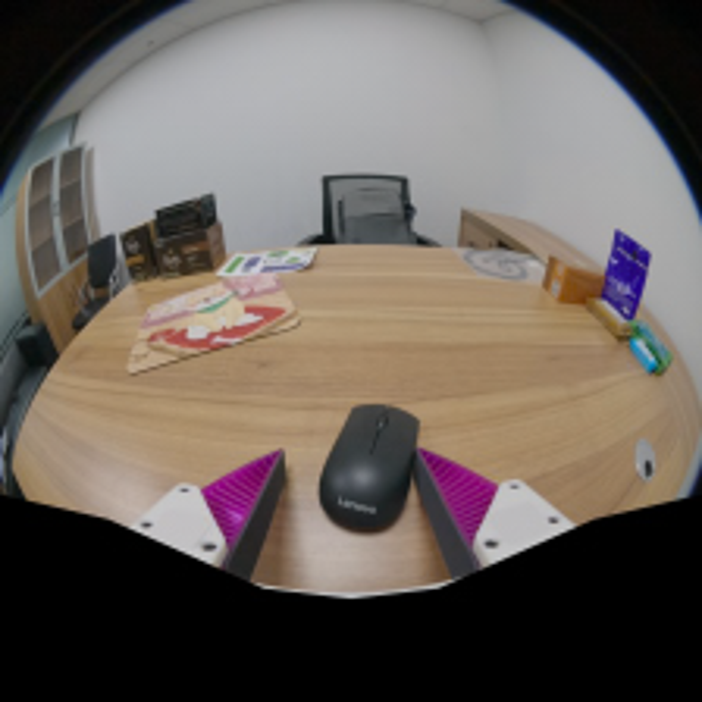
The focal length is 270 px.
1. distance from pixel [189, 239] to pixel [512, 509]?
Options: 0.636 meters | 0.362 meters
0.636 meters
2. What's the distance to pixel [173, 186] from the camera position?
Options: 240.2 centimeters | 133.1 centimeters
133.1 centimeters
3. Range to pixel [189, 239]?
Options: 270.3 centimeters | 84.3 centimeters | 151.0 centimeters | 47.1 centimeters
47.1 centimeters
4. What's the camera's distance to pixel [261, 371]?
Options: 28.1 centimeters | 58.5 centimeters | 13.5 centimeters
28.1 centimeters
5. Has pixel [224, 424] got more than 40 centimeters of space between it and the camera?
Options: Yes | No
No
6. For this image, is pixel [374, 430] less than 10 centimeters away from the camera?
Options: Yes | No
No
